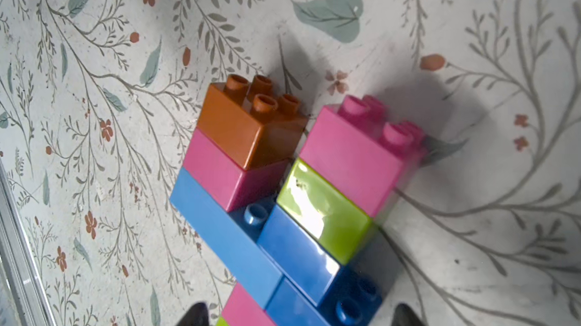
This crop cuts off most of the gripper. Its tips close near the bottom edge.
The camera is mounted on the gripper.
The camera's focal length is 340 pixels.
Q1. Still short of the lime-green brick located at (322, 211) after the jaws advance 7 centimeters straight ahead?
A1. no

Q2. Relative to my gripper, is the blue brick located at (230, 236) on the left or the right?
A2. left

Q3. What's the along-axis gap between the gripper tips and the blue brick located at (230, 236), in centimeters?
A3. 4.3 centimeters

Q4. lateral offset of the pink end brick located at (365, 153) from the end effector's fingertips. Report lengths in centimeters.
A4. right: 1.9 centimeters

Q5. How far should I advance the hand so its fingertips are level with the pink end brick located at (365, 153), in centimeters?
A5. 2.9 centimeters

